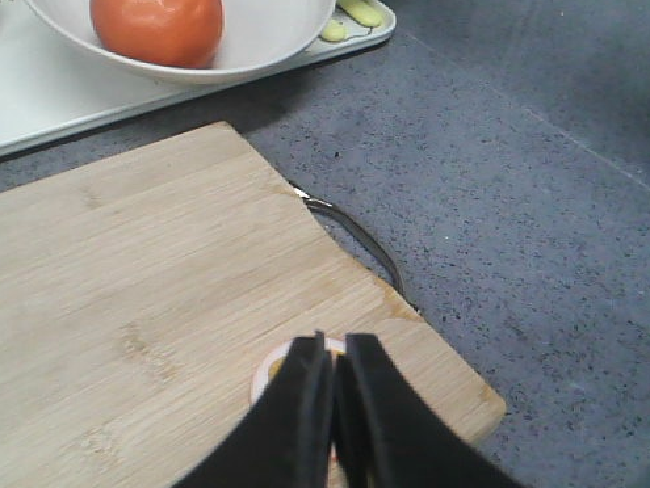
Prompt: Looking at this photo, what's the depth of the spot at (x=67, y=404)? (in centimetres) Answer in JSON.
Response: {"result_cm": 26.1}

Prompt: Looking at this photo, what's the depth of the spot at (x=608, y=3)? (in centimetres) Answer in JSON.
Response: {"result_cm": 60.9}

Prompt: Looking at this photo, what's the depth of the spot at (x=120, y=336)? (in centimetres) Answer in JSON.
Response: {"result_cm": 28.5}

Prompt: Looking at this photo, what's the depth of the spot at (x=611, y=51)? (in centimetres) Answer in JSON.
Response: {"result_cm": 54.2}

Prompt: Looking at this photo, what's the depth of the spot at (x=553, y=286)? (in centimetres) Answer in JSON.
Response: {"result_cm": 35.1}

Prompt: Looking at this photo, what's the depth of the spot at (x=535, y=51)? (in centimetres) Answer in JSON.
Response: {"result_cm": 52.9}

